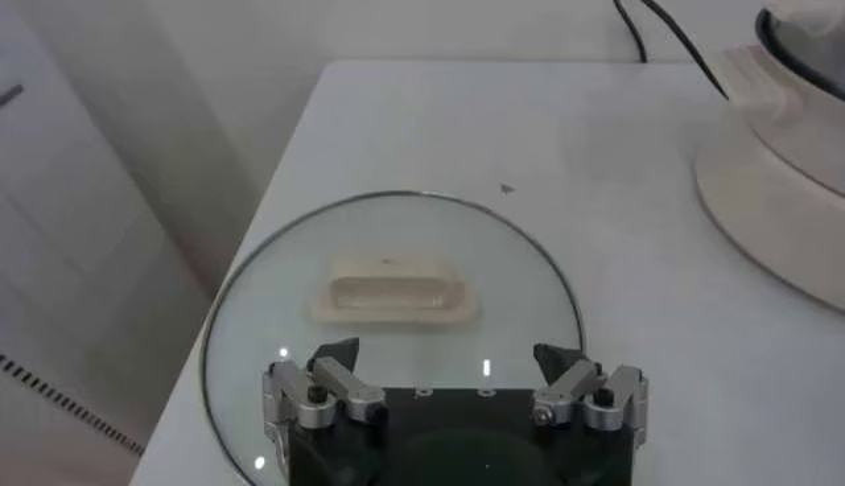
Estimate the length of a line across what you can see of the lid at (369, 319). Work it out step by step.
Actual size ≈ 28.5 cm
Opposite edges: (203, 383), (547, 253)
Size in the image = √((547 - 203)² + (383 - 253)²) = 368 px
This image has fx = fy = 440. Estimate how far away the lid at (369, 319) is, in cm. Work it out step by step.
Depth = focal length × actual size / size in the image = 440 × 28.5 / 368 = 34.1 cm
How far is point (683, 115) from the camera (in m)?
0.529
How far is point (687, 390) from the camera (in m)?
0.300
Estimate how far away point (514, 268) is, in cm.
36.7
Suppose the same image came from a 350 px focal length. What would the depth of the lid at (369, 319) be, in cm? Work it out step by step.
Depth = focal length × actual size / size in the image = 350 × 28.5 / 368 = 27.1 cm
